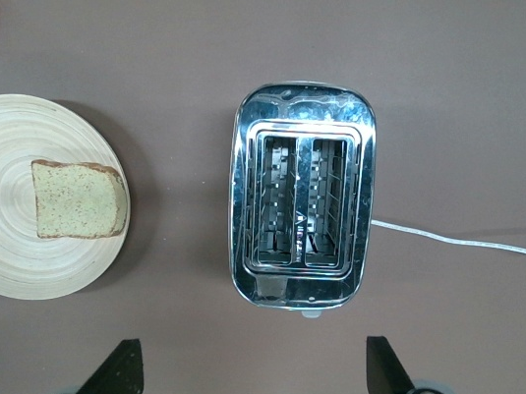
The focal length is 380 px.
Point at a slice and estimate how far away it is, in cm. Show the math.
Pixel: (79, 197)
Edges: (79, 163), (79, 238)
Span in pixels = 238 - 163 = 75 px
True span: about 11.3 cm
Distance = focal length * true span / span in pixels = 380 * 11.3 / 75 = 57.3 cm
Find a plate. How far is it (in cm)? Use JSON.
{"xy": [9, 130], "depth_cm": 54.7}
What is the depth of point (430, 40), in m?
0.554
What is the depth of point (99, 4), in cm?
54.5
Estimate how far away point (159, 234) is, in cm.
60.0
